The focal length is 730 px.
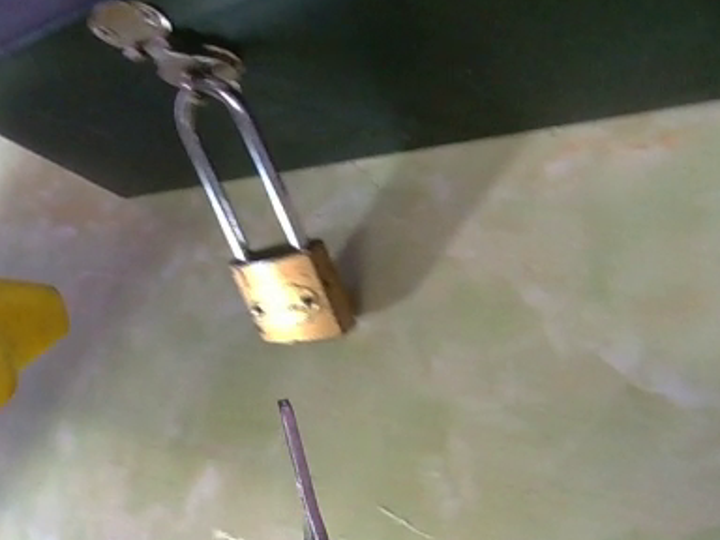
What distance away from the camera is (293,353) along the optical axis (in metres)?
0.21

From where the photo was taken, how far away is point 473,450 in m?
0.17

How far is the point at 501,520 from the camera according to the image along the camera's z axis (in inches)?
6.22

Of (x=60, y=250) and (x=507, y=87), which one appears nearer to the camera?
(x=507, y=87)

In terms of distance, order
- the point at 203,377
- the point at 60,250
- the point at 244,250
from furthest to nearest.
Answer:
the point at 60,250, the point at 203,377, the point at 244,250

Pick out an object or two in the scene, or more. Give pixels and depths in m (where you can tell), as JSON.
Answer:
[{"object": "key", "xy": [304, 486]}, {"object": "padlock", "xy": [289, 295], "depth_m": 0.194}]

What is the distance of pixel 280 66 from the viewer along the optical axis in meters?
0.18

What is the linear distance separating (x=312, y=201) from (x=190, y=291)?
56 mm

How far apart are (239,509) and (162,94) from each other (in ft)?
0.39

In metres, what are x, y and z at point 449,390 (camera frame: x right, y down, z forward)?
(0.022, 0.030, 0.177)

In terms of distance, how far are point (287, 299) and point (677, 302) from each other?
0.311 ft

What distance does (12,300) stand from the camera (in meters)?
0.21

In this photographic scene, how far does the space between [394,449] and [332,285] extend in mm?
45

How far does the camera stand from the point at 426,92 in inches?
7.12

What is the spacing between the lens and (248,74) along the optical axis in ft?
0.61

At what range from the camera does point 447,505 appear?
6.57 inches

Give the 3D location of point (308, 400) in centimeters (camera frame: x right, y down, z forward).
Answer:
(-1.5, 3.7, 20.2)

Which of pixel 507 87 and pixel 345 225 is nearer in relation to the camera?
pixel 507 87
